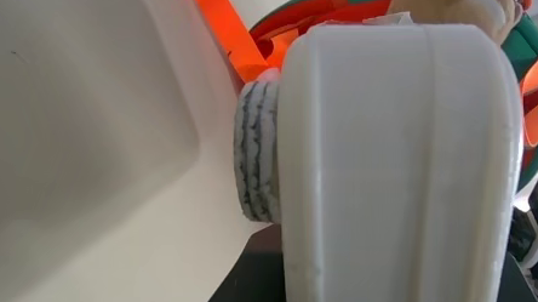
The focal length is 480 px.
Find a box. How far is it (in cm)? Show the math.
Position in the image: (399, 211)
Opposite edges: (284, 257), (504, 257)
Size in pixels = 504 − 284 = 220 px
Real size ≈ 2.7 cm
Depth = focal length × real size ÷ size in pixels = 480 × 2.7 ÷ 220 = 5.9 cm
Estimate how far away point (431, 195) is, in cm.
5.7
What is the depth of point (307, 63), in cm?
5.8
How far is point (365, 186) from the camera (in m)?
0.057
